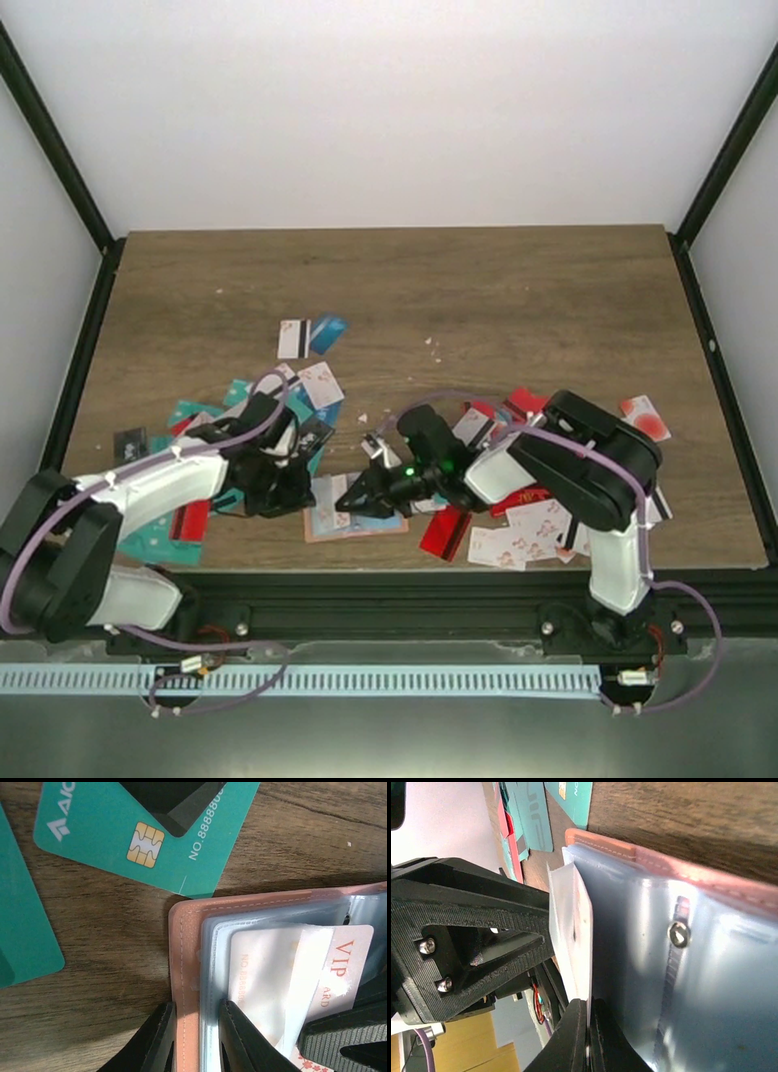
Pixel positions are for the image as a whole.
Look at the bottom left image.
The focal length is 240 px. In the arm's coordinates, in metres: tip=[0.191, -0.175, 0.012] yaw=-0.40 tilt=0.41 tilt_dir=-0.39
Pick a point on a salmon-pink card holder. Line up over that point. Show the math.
Salmon-pink card holder: at (184, 964)
Spot straight below the gripper: (197, 1015)
Offset right in the picture ≈ -0.003 m
Offset up in the picture ≈ 0.024 m
Picture right, in the arm's axes = (cos(yaw), sin(yaw)) = (cos(-0.40), sin(-0.40)) = (0.921, -0.389)
Picture up, in the arm's axes = (-sin(yaw), cos(yaw)) = (0.389, 0.921)
Move = offset right × picture right + offset up × picture up = -0.003 × (0.921, -0.389) + 0.024 × (0.389, 0.921) = (0.007, 0.023) m
Target = tip + move = (0.191, -0.175) + (0.007, 0.023) = (0.198, -0.152) m
Distance to move = √(0.007² + 0.023²) = 0.024 m
Already lined up (within 0.02 m)? 0.024 ≥ 0.02, so no
